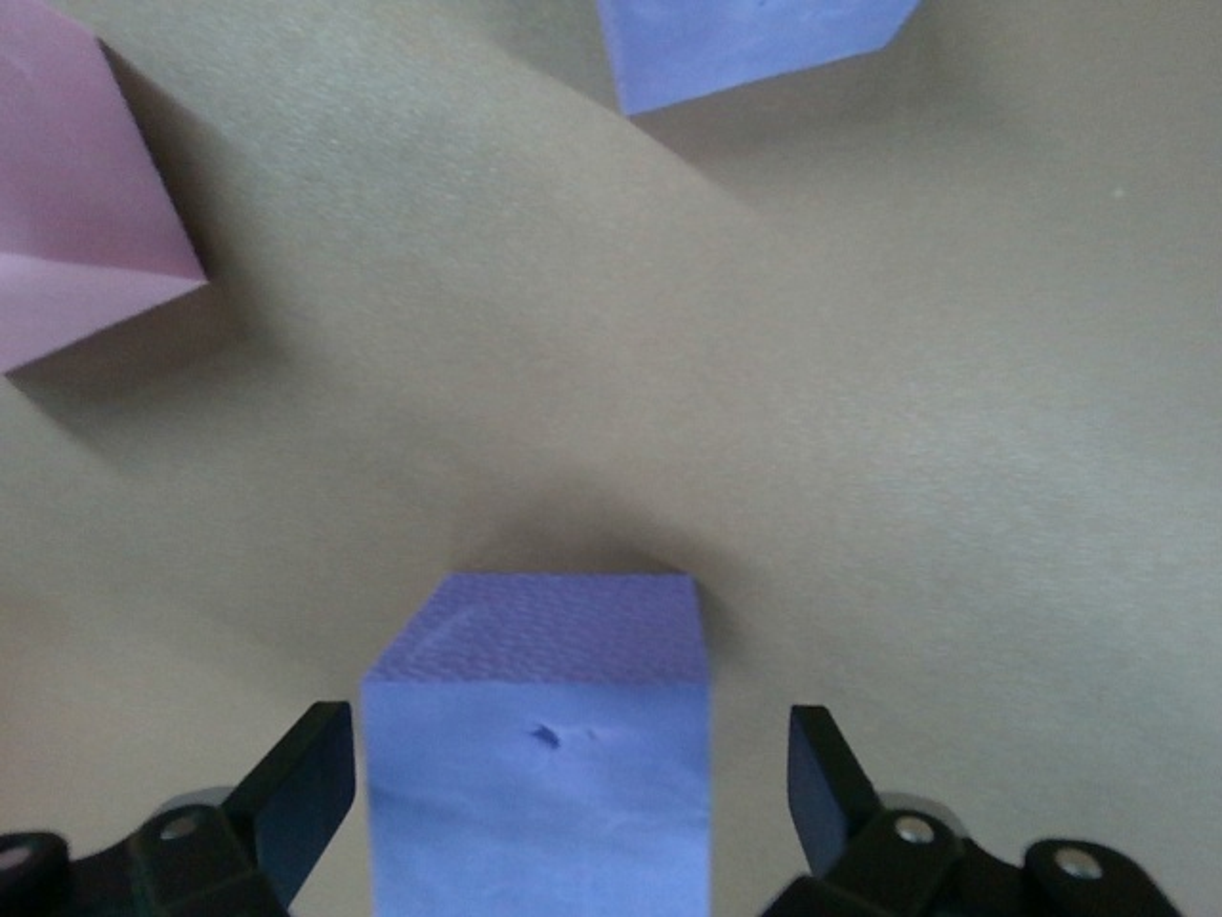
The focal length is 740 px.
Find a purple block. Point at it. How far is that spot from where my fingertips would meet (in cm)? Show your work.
Where the fingertips would meet: at (570, 746), depth: about 16.4 cm
Purple block: at (537, 705), depth: about 12.2 cm
Ahead = object depth - fingertip depth = 12.2 - 16.4 = -4.2 cm
Right of the fingertips: about -0.3 cm
Down from the fingertips: about -2.3 cm
Straight-line distance = sqrt(ahead^2 + right^2 + down^2) = sqrt((-4.2)^2 + (-0.3)^2 + (-2.3)^2) = 4.8 cm
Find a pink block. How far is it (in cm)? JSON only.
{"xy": [96, 247], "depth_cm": 14.2}
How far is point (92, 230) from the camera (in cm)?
14.2
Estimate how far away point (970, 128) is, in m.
0.16
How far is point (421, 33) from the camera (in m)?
0.17
